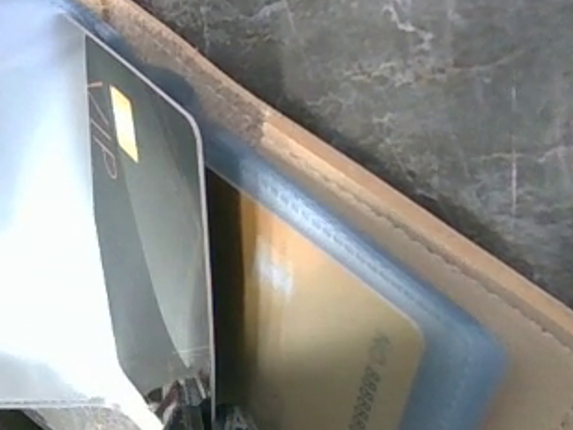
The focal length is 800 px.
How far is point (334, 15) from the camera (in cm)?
10.2
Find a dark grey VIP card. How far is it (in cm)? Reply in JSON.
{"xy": [145, 147], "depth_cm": 13.2}
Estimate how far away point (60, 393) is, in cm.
15.2
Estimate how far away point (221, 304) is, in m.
0.140
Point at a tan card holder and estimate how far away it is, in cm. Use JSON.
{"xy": [570, 371], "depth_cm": 9.4}
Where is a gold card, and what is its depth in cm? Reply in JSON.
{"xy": [336, 347], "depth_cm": 12.0}
